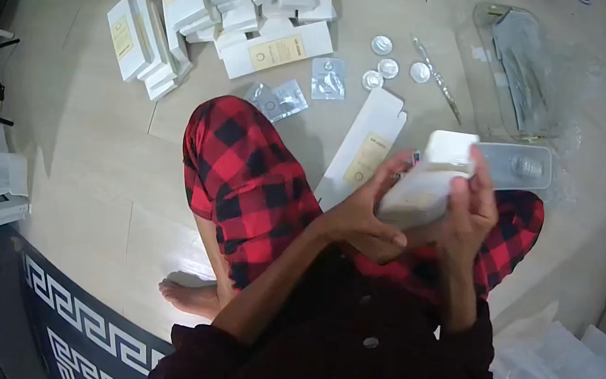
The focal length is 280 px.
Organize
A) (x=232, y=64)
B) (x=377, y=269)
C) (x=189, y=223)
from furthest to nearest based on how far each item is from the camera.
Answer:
(x=189, y=223)
(x=232, y=64)
(x=377, y=269)

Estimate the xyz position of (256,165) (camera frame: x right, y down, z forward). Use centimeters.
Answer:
(-6.5, -3.4, 39.4)

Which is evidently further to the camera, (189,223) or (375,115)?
(189,223)

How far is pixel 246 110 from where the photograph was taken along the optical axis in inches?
16.63

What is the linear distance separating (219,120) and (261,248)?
200 mm

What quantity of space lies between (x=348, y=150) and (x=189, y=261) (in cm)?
38.4

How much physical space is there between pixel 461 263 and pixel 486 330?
14.7 centimetres

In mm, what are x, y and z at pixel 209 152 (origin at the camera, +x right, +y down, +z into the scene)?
(-136, -54, 391)

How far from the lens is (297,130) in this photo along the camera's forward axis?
1.640 feet

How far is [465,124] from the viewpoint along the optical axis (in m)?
0.467

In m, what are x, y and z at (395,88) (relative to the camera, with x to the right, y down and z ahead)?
(0.168, -0.184, 0.467)

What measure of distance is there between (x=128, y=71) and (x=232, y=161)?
0.928 ft

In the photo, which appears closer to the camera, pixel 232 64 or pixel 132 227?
pixel 232 64

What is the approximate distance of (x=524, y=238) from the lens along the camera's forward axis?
36.3 cm

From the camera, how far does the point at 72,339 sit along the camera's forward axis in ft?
1.974

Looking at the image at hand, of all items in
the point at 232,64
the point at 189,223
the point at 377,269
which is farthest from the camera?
the point at 189,223

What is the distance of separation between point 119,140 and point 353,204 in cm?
51.4

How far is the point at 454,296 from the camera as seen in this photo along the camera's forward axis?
0.286 meters

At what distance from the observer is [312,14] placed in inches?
17.02

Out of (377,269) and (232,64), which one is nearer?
(377,269)

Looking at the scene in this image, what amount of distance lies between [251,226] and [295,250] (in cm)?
8.2

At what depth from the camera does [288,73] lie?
1.588ft

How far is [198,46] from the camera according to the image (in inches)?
18.99
